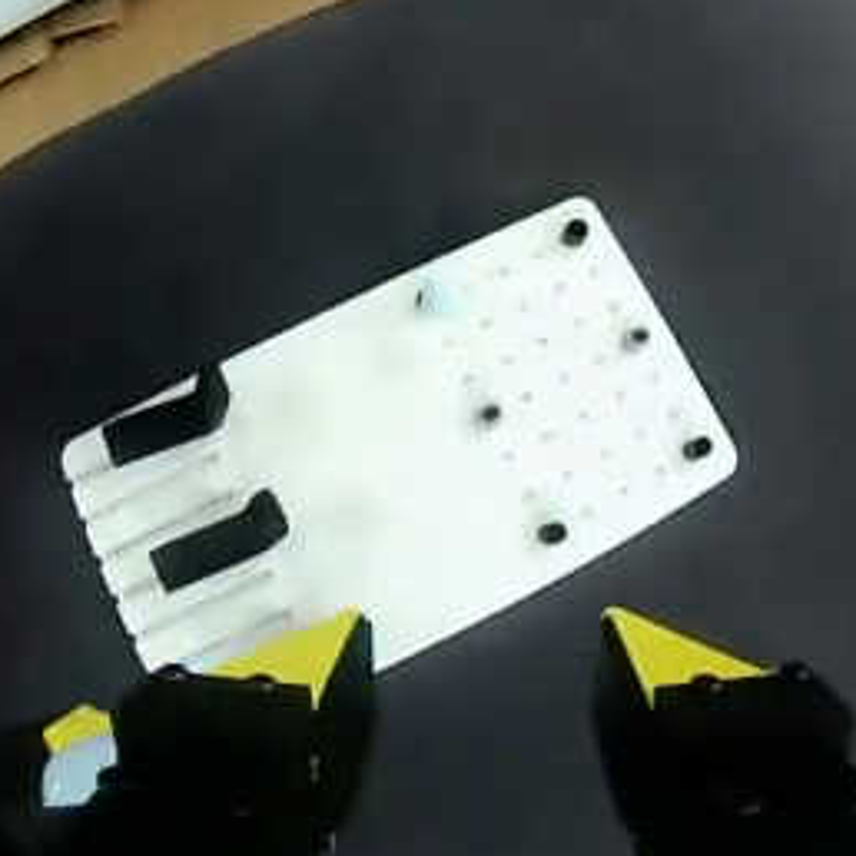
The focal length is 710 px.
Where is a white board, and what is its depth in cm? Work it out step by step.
Position in the image: (492, 406)
Opposite edges: (318, 315), (471, 621)
Apparent span = √((471 − 318)² + (621 − 315)²) = 342 px
Actual span ≈ 15.8 cm
Depth = focal length × actual span / apparent span = 710 × 15.8 / 342 = 32.8 cm
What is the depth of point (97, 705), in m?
0.269
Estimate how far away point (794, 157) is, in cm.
38.5
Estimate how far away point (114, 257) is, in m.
0.326
